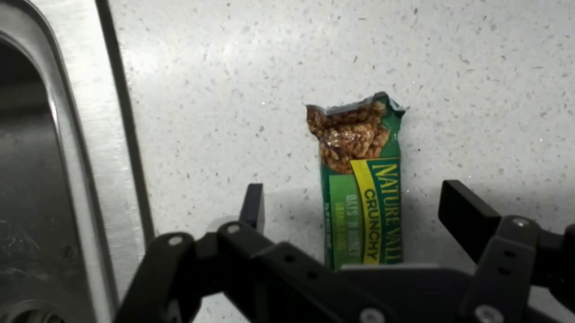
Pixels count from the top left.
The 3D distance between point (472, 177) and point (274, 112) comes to 5 inches.
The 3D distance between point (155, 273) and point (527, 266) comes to 4 inches.
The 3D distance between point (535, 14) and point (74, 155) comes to 11 inches.
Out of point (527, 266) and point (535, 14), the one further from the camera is point (535, 14).
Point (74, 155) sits 8 inches from the camera.
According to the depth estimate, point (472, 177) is 7 inches from the camera.
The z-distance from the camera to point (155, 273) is 4 inches.
